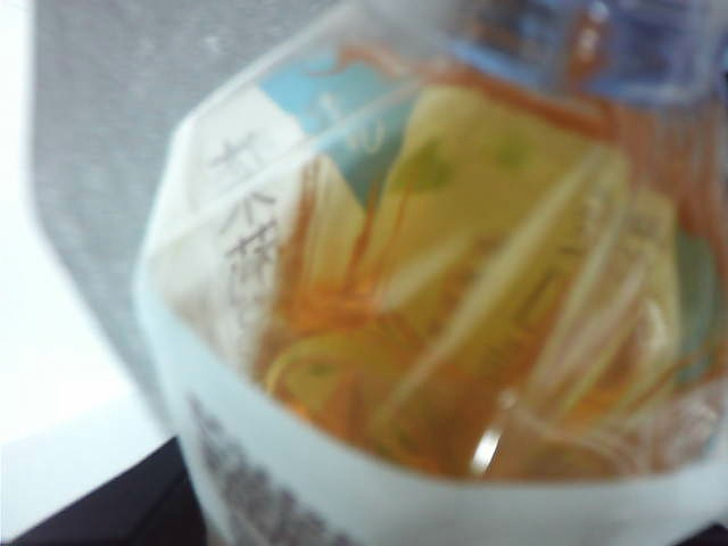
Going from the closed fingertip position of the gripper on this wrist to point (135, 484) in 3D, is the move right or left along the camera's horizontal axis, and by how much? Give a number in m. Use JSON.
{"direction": "left", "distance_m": 0.038}

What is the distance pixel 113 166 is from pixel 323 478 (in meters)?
0.534

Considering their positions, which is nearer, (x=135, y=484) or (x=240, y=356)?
(x=135, y=484)

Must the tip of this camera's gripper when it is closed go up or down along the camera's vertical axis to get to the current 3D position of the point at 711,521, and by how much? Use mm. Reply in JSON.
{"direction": "down", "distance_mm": 65}

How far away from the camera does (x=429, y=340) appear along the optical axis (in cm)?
18.0

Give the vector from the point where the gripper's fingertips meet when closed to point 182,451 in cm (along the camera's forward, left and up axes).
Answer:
(-3.3, 3.4, -0.1)

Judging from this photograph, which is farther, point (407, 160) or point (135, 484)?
point (407, 160)

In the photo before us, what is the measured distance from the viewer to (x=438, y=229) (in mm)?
212

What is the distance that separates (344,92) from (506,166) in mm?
85

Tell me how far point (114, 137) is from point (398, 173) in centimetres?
38.4

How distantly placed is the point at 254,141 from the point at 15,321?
64.6 cm

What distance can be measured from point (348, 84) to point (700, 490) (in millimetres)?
217

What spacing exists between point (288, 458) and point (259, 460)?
0.024m

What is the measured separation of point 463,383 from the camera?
0.160m

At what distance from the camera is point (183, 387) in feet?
0.303

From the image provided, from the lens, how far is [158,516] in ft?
0.243

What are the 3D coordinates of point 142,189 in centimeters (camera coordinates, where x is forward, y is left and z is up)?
(48.5, 21.5, 7.9)

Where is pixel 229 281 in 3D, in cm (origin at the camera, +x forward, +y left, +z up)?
(19.3, 5.4, -0.3)

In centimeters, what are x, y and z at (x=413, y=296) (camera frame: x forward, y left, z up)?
(19.5, -1.5, -0.9)

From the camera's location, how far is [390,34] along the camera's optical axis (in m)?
0.259

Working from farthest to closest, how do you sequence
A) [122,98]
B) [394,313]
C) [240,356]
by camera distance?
[122,98] > [394,313] > [240,356]

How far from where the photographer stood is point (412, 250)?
20.7 cm

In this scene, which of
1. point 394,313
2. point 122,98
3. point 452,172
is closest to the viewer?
point 394,313

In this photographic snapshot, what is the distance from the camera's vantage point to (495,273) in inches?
7.85

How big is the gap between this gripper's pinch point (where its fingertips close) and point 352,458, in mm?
58

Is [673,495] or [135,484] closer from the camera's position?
[135,484]

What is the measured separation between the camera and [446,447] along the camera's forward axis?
0.375ft
